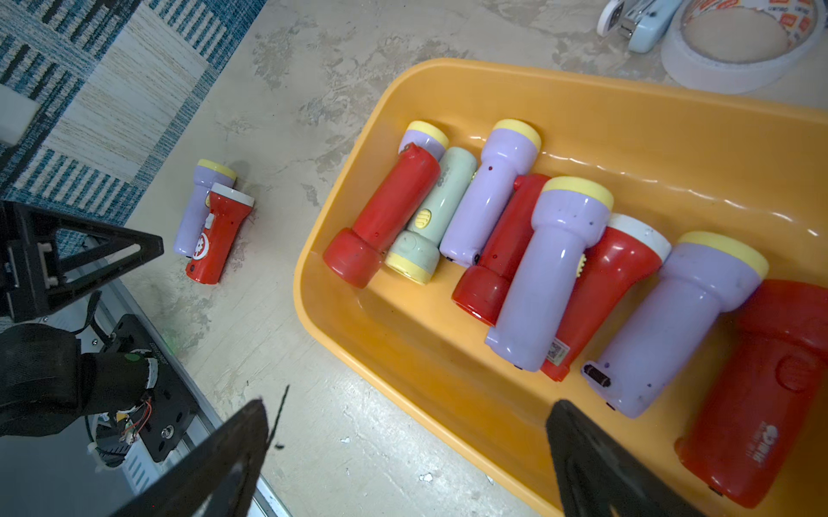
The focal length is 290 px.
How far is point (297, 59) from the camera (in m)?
0.446
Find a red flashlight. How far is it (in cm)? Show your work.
Position in the image: (231, 205)
Edges: (204, 283), (234, 189)
Apparent span = √((234 - 204)² + (283 - 189)²) = 99 px
Physical span ≈ 11.6 cm
Depth = focal length × physical span / apparent span = 290 × 11.6 / 99 = 34.0 cm
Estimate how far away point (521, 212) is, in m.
0.236
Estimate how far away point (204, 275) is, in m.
0.360
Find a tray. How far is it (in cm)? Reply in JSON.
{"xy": [711, 162], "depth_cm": 20.6}
